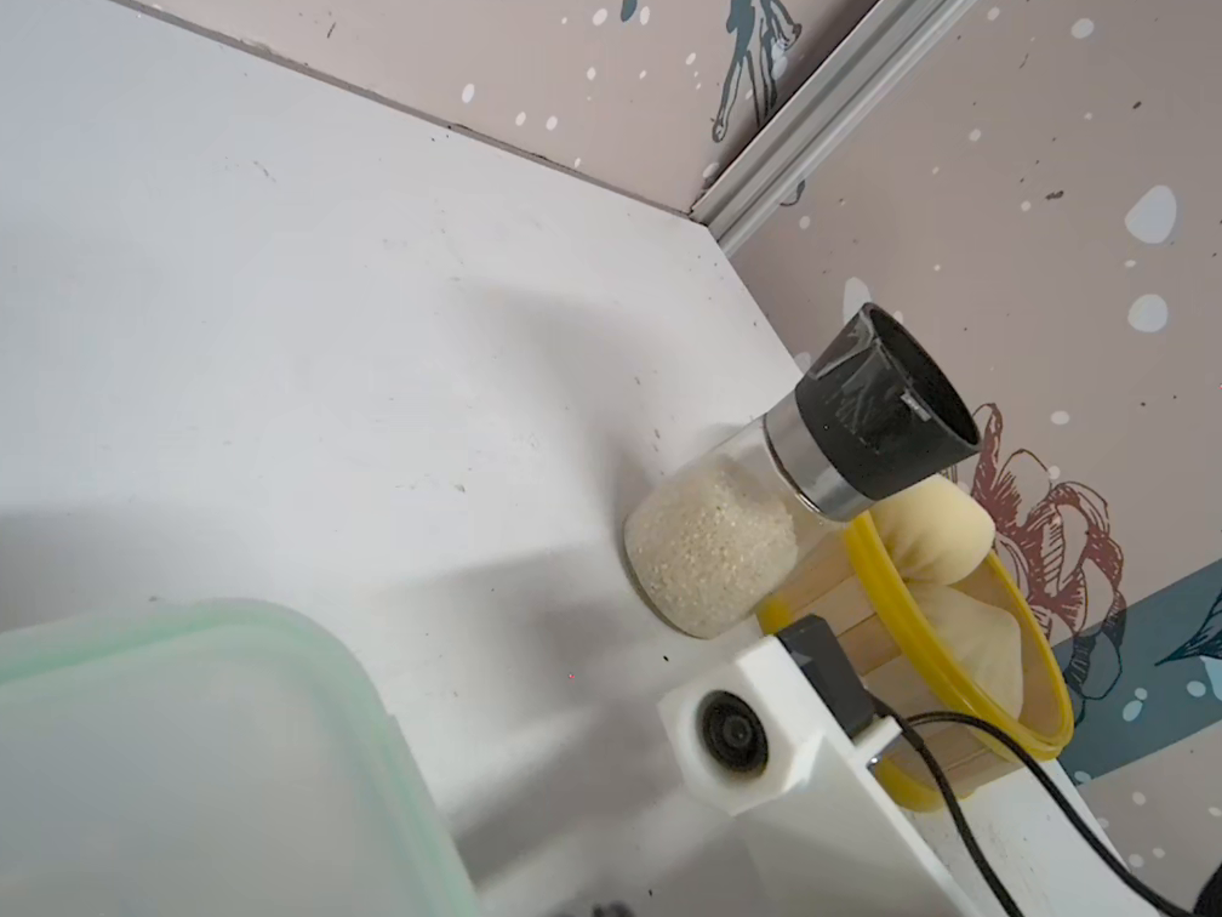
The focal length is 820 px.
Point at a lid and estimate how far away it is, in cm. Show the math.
Pixel: (879, 406)
Endpoints: (841, 331), (916, 481)
Size in the image = √((916 - 841)² + (481 - 331)²) = 168 px
Actual size ≈ 5.5 cm
Distance from the camera = focal length × actual size / size in the image = 820 × 5.5 / 168 = 26.8 cm
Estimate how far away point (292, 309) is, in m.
0.291
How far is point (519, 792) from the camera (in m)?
0.239
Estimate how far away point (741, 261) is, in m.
0.753
